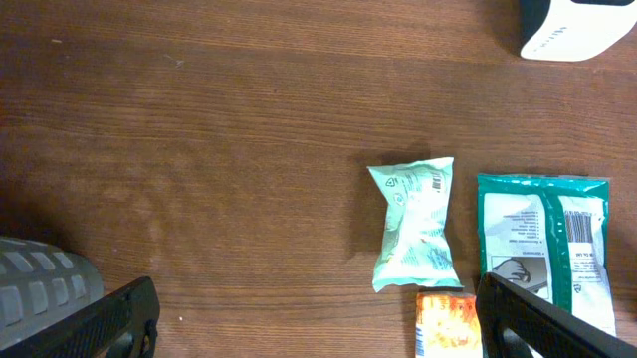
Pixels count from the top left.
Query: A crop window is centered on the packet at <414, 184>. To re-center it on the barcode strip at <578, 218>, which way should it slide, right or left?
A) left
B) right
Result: B
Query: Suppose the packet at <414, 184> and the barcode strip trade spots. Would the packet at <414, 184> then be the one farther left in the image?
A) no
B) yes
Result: A
